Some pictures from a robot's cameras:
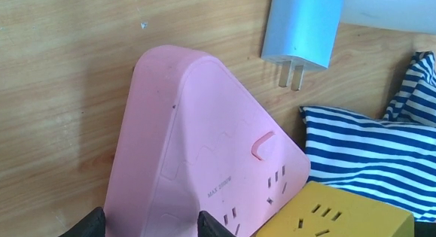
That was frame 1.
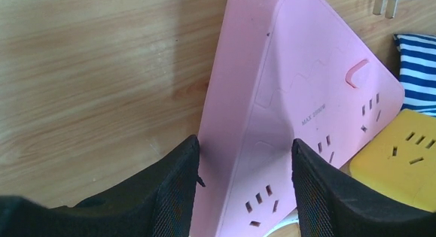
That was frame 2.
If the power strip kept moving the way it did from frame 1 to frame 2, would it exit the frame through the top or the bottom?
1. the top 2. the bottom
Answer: 1. the top
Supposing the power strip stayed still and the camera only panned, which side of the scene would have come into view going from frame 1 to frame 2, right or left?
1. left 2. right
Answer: 1. left
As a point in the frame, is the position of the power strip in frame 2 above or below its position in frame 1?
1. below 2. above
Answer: 2. above
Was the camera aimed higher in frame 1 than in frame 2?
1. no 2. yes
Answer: 2. yes
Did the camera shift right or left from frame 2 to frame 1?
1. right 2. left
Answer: 1. right
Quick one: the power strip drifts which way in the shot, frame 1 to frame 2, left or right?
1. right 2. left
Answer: 1. right
